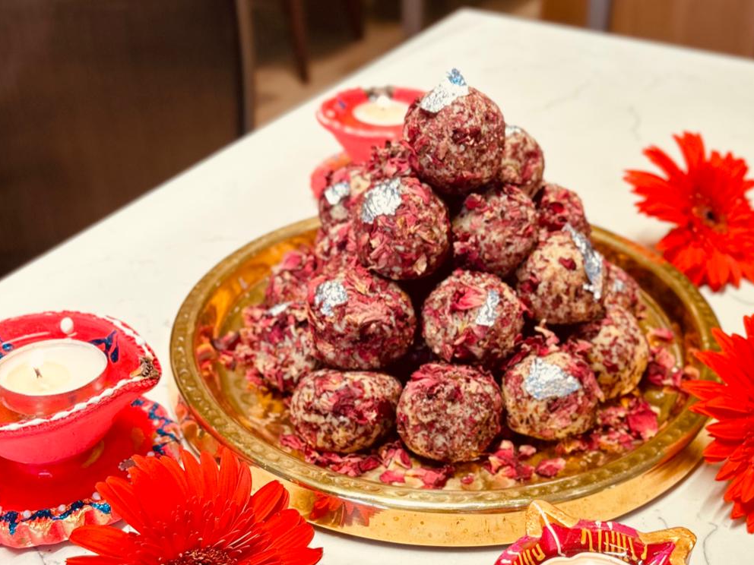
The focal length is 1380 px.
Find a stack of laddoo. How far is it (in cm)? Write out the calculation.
Location: (447, 295)
Edges: (245, 360), (596, 252)
Size in the image = √((596 − 245)² + (360 − 252)²) = 367 px
Actual size ≈ 13.2 cm
Depth = focal length × actual size / size in the image = 1380 × 13.2 / 367 = 49.6 cm
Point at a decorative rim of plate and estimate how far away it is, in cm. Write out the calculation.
Location: (403, 493)
Edges: (178, 389), (703, 424)
Size in the image = √((703 − 178)² + (424 − 389)²) = 526 px
Actual size ≈ 18.5 cm
Depth = focal length × actual size / size in the image = 1380 × 18.5 / 526 = 48.5 cm
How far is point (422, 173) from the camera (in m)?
0.498
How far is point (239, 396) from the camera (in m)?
0.531
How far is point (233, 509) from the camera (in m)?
0.432
